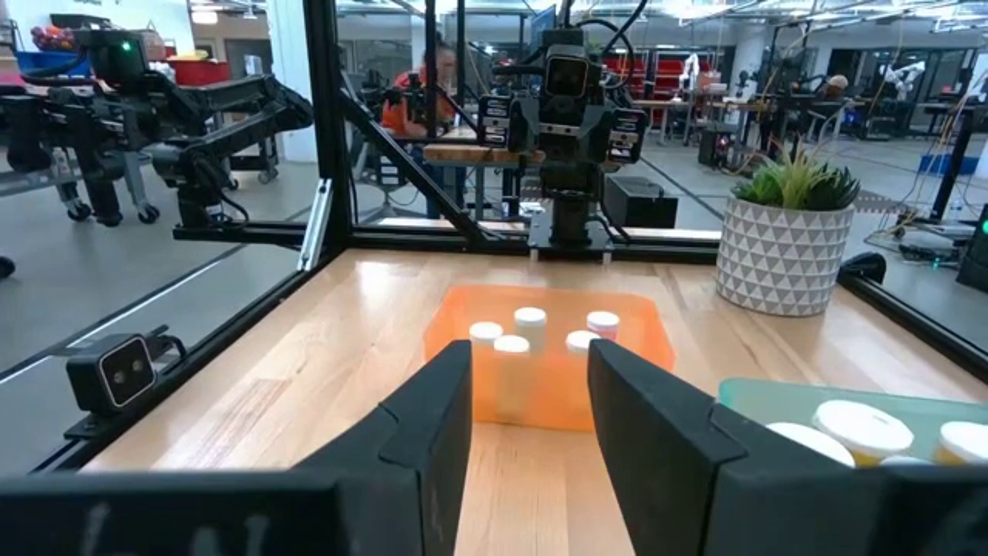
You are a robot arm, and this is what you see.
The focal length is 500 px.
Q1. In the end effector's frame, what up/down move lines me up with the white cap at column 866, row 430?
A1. down by 4.8in

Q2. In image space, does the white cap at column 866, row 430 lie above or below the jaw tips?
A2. below

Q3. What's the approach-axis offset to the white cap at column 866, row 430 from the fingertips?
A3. 5.4in

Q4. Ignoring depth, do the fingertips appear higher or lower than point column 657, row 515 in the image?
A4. higher

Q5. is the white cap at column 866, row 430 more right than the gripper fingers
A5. yep

